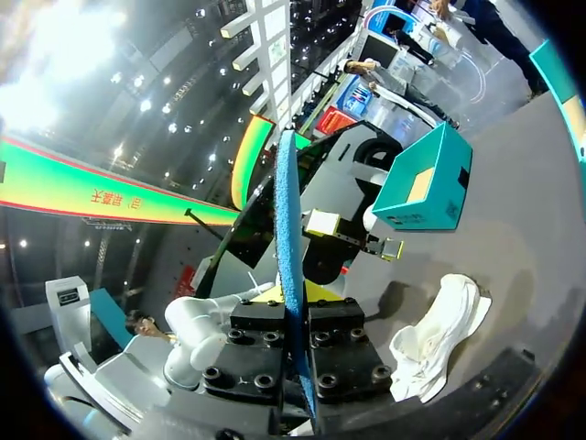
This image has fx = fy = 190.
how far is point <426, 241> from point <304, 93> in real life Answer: 8.60m
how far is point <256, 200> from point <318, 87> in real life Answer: 7.45m
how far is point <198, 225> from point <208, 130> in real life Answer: 3.39m
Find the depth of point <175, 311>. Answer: 0.39m
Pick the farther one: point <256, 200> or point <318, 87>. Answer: Point <318, 87>
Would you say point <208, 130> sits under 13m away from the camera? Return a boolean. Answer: True
